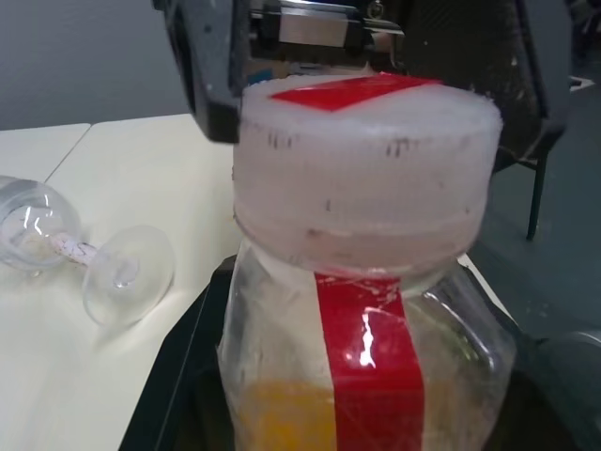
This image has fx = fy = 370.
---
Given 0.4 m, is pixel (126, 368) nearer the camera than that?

yes

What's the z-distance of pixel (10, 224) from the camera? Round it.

0.26 m

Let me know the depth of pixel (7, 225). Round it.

0.26 m

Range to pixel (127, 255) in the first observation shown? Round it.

0.29 m

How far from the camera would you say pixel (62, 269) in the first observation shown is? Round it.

0.29 m

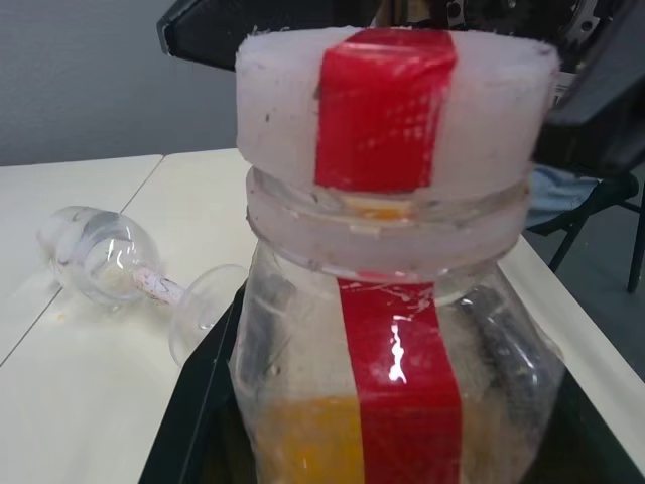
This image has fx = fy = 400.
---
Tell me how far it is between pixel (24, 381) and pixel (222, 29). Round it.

0.28 m

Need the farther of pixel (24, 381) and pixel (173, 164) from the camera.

pixel (173, 164)

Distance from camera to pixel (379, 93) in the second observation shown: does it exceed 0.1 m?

no

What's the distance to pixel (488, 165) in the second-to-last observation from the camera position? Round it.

0.06 m

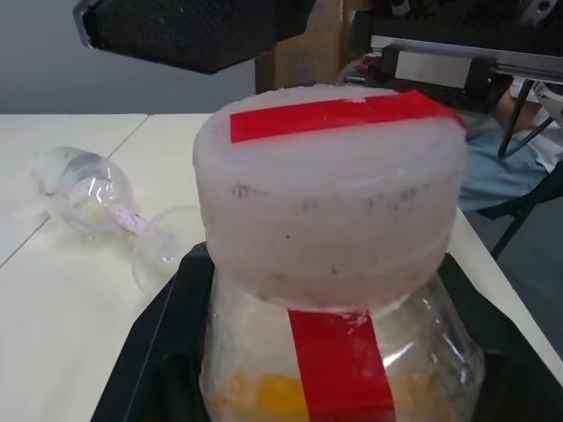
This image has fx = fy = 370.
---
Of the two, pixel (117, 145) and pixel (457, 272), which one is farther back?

pixel (117, 145)

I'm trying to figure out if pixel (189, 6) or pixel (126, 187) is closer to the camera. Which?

pixel (189, 6)

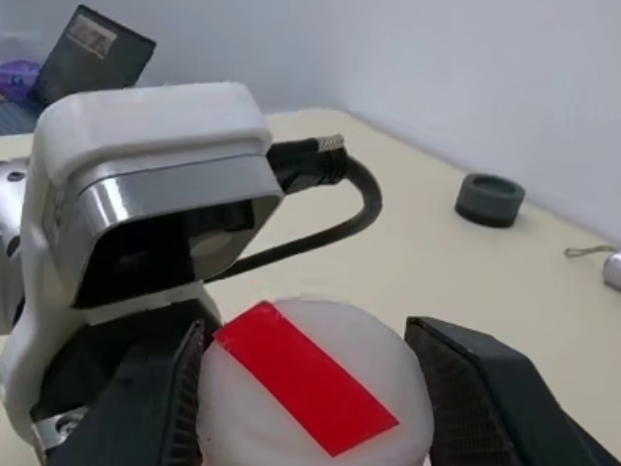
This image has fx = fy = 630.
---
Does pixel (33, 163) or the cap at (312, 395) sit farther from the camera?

pixel (33, 163)

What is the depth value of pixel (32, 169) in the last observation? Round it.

0.13 m

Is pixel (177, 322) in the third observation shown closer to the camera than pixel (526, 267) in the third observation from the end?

yes

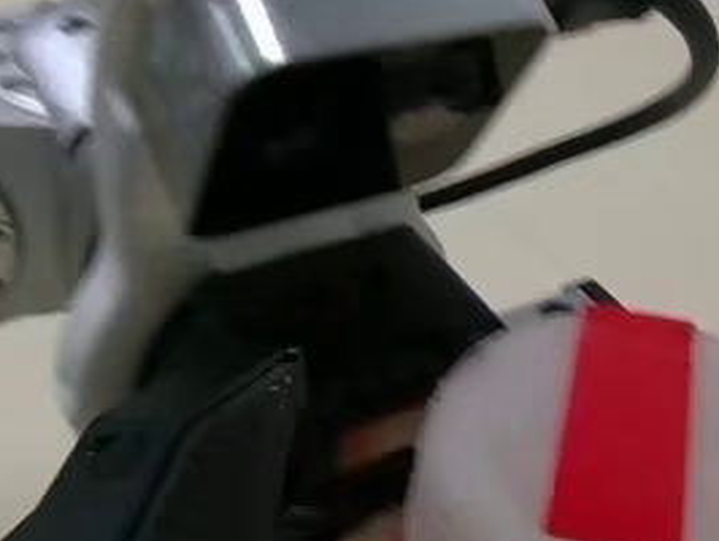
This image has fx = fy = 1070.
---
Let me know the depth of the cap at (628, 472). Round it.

0.09 m

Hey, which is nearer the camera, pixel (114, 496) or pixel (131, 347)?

pixel (114, 496)

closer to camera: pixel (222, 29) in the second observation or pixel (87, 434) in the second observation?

pixel (222, 29) in the second observation

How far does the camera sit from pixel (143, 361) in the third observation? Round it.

0.06 m

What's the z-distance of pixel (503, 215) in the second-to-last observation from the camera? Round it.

0.67 m

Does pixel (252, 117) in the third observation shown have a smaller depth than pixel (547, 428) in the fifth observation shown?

yes

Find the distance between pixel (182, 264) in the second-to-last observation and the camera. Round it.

0.14 m

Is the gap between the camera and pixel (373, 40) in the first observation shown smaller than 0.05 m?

no

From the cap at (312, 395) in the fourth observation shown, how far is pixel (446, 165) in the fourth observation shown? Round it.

0.77 m

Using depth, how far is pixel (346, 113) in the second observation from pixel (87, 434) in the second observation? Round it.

0.25 m

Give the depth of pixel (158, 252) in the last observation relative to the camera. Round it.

0.16 m

